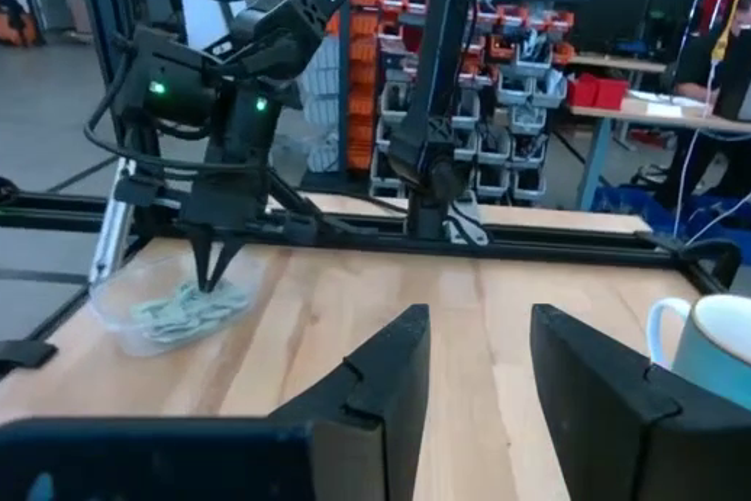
jaw tip to the bin @ (x=170, y=312) distance (inches): 17
